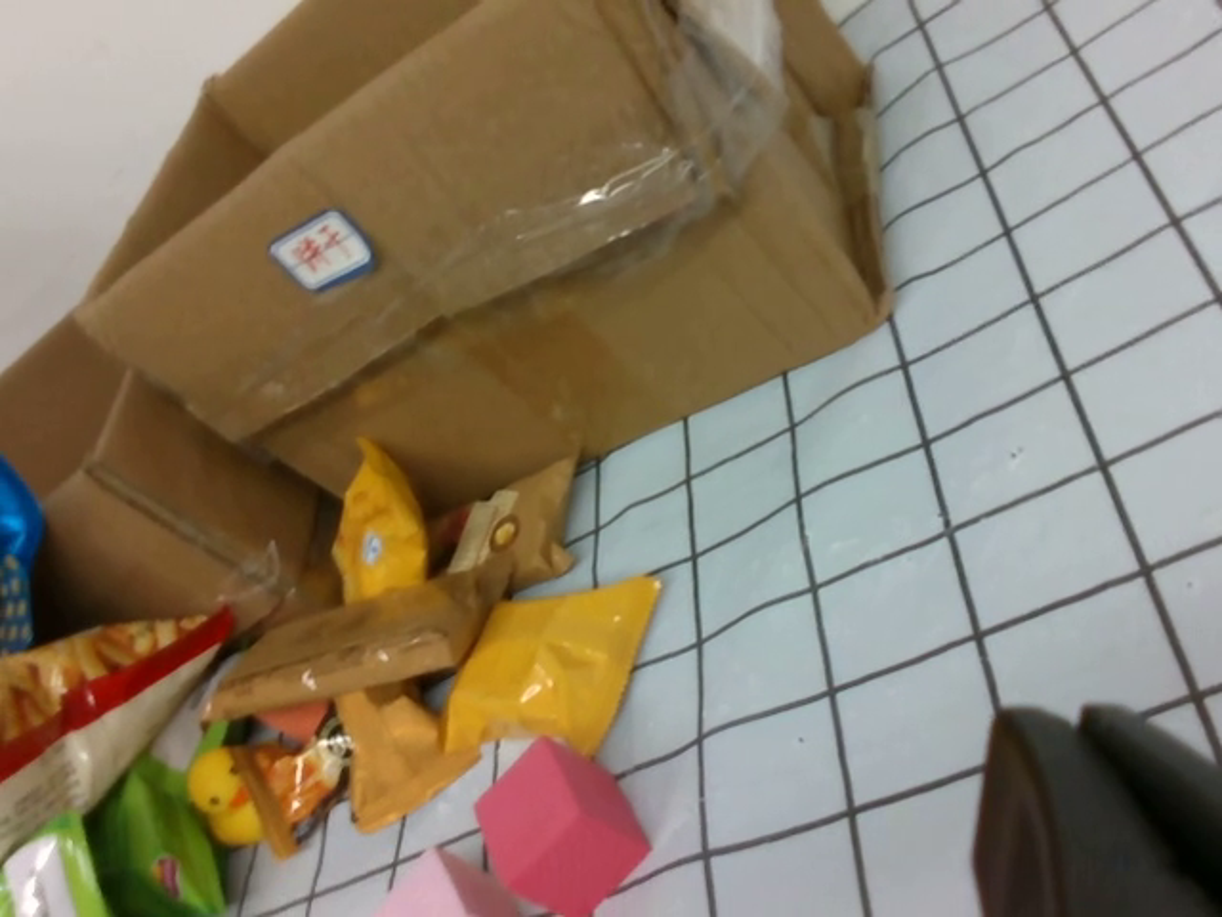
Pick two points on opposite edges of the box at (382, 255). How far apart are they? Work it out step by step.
Real size ≈ 31.7 cm
Edge pixels: (111, 255), (879, 255)
Apparent size = 879 - 111 = 768 px
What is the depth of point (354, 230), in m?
0.406
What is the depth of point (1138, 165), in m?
0.410
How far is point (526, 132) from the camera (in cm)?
36.6
